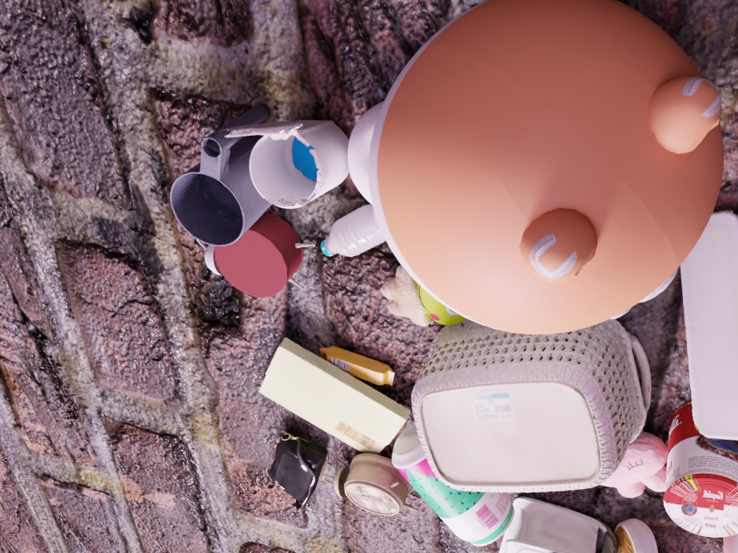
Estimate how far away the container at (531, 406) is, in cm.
78.7
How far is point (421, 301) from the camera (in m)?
0.786
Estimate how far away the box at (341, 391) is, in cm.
95.4
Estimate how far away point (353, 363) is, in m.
0.907
